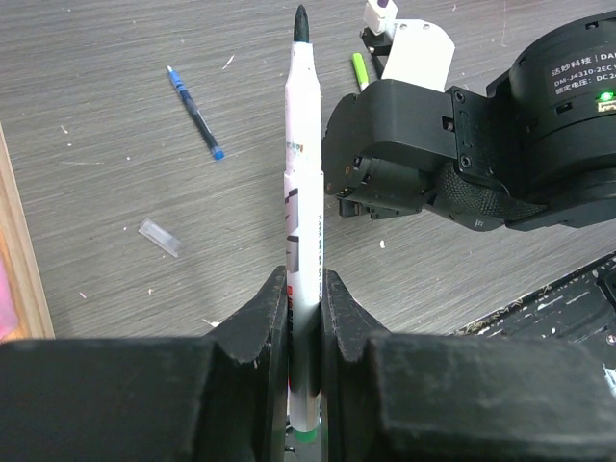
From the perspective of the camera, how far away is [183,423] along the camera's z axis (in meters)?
0.031

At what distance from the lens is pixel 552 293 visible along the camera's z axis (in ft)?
1.441

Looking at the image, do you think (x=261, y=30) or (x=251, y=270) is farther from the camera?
(x=261, y=30)

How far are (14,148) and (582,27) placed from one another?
1.437 ft

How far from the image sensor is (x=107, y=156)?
0.369 m

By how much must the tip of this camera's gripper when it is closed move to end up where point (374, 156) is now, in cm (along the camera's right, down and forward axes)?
(3.4, -5.4, 3.3)

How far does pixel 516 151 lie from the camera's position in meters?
0.192

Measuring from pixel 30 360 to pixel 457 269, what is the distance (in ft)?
1.418

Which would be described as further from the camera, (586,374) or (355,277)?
(355,277)

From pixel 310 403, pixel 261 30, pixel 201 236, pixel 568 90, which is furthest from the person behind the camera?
pixel 261 30

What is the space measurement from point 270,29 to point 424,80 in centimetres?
26.5

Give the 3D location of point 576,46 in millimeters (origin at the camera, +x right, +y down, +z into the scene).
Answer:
(115, -80, 159)

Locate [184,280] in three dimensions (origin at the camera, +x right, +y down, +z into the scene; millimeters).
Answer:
(-116, 45, 354)

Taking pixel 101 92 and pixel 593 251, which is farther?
pixel 593 251

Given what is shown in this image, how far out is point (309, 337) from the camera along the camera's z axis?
109 millimetres

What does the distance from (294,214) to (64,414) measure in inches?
2.70

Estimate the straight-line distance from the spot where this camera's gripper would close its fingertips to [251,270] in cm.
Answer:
22.7

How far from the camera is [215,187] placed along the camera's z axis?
38.4 centimetres

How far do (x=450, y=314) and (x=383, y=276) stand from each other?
0.278 feet

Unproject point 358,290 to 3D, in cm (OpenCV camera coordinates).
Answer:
(5.2, 5.9, 38.8)

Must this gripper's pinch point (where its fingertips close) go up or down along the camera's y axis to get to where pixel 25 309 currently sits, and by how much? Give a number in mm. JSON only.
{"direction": "down", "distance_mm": 41}

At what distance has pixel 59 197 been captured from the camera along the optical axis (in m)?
0.348

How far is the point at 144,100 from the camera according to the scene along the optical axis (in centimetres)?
39.3

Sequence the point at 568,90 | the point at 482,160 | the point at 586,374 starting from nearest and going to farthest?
1. the point at 586,374
2. the point at 568,90
3. the point at 482,160

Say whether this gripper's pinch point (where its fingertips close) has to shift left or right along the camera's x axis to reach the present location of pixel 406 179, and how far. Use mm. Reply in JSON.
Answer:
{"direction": "right", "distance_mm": 54}

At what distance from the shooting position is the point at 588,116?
15.0cm

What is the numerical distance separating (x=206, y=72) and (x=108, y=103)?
10.8cm
